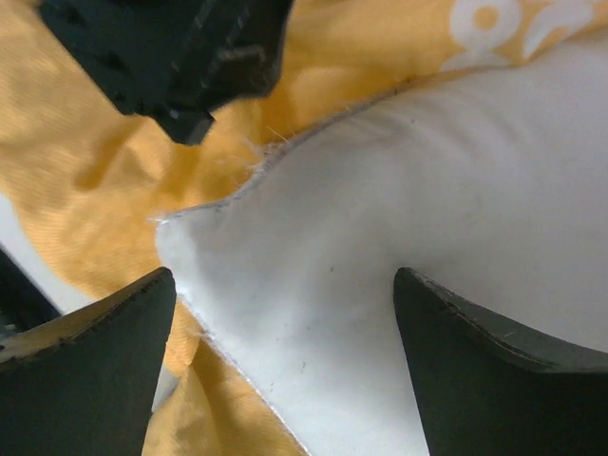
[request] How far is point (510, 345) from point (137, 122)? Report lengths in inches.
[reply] 7in
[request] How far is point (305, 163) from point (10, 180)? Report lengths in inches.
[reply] 6in
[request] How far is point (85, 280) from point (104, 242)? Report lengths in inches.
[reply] 1in
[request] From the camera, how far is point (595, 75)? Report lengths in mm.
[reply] 165mm
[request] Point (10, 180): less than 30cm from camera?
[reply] yes
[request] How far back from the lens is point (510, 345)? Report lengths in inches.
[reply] 3in
